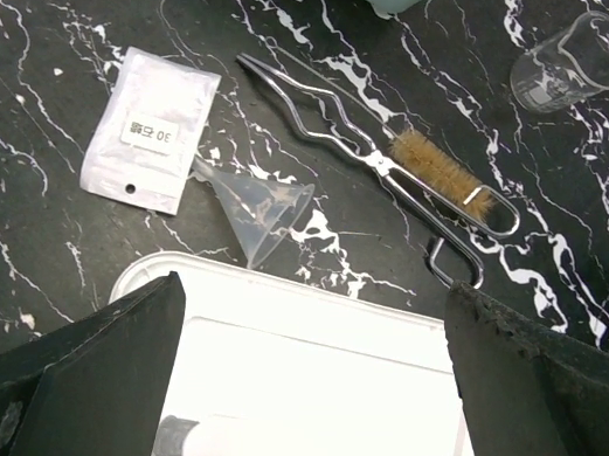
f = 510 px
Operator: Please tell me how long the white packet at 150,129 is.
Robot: about 0.093 metres
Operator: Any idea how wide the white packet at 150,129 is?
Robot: about 0.059 metres
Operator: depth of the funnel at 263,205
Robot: about 0.333 metres
